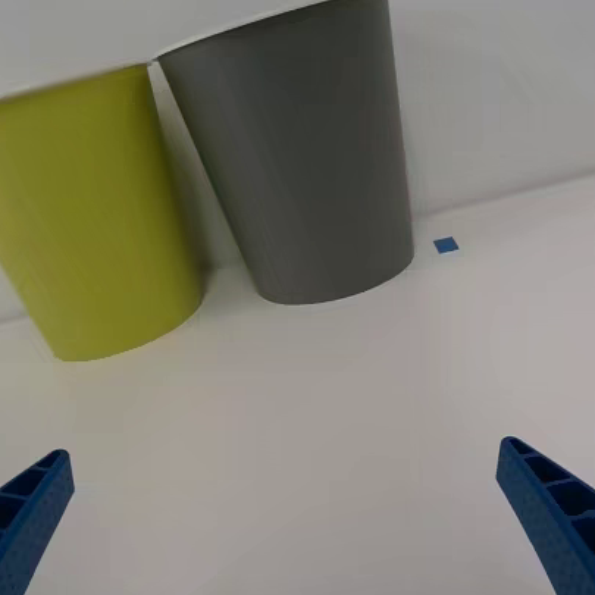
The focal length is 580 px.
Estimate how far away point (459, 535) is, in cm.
23.9
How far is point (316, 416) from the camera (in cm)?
34.6
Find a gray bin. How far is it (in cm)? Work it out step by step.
Location: (303, 140)
Edges: (270, 16), (350, 295)
Apparent span = √((350 - 270)² + (295 - 16)²) = 290 px
True span ≈ 22.8 cm
Distance = focal length × true span / apparent span = 580 × 22.8 / 290 = 45.6 cm
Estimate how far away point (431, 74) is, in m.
0.59
